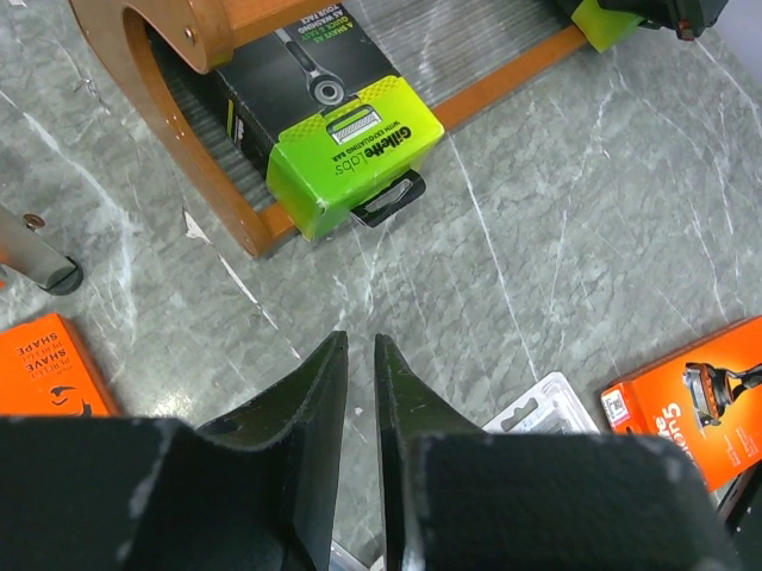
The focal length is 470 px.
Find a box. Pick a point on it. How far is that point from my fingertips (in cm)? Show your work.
Where the fingertips would meet: at (360, 344), depth: about 14.9 cm
Box: at (697, 399), depth: about 36.7 cm
Ahead = object depth - fingertip depth = 36.7 - 14.9 = 21.8 cm
Right of the fingertips: about 25.9 cm
Down from the fingertips: about 7.0 cm
Total distance = sqrt(ahead^2 + right^2 + down^2) = sqrt(21.8^2 + 25.9^2 + 7.0^2) = 34.6 cm
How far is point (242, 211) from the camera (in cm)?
27.9
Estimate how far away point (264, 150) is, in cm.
26.5
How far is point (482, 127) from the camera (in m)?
0.397
